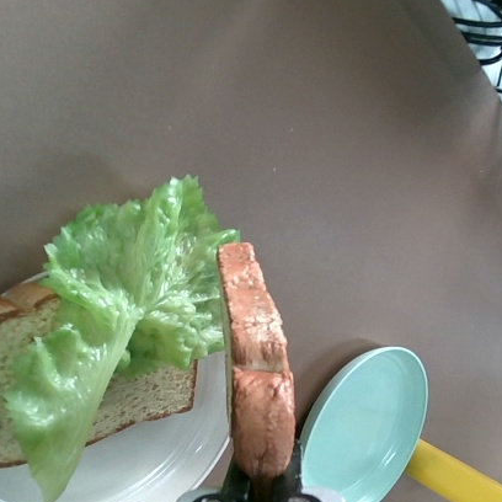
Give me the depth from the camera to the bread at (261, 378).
5.2 in
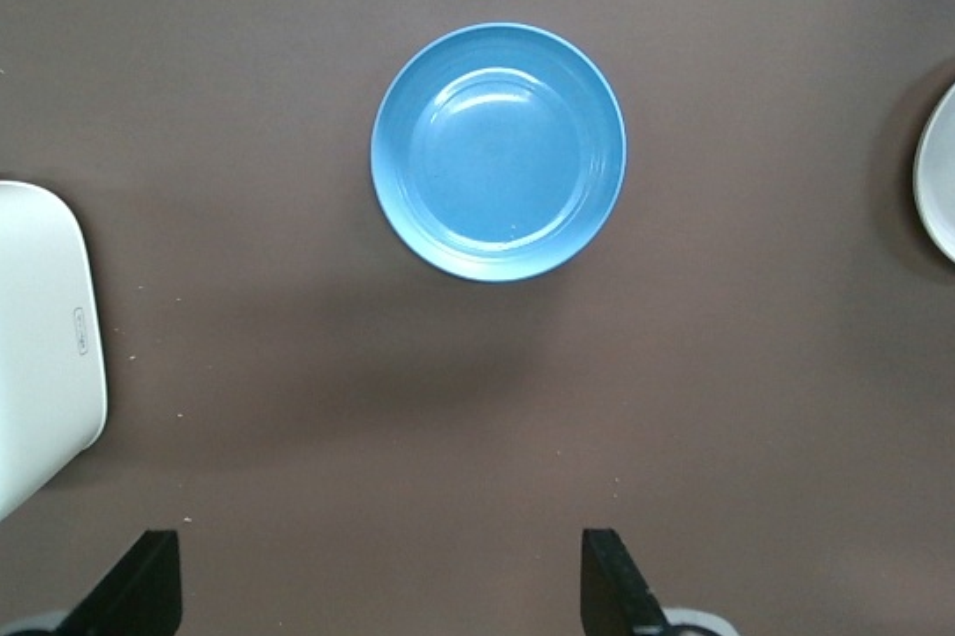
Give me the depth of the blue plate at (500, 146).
21.4 in
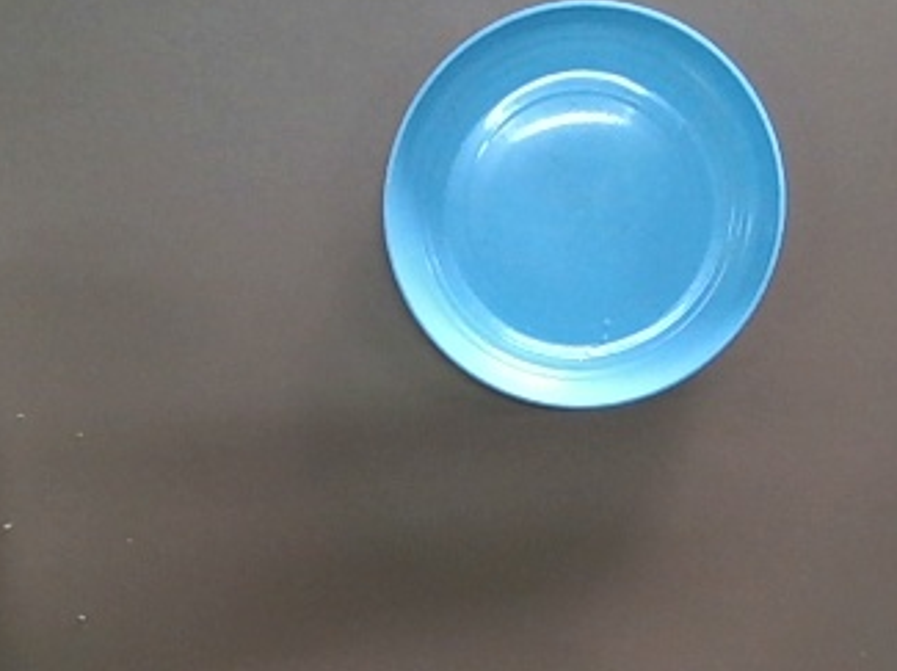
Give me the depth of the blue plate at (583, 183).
21.3 in
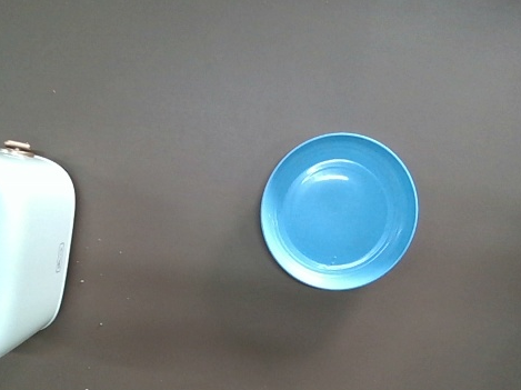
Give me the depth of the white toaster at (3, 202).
16.0 in
